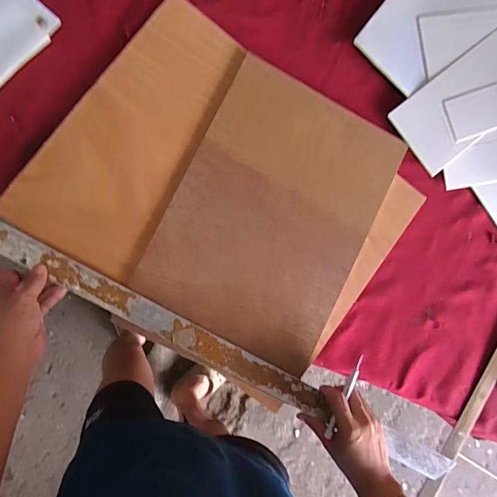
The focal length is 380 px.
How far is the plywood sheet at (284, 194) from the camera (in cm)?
55.4
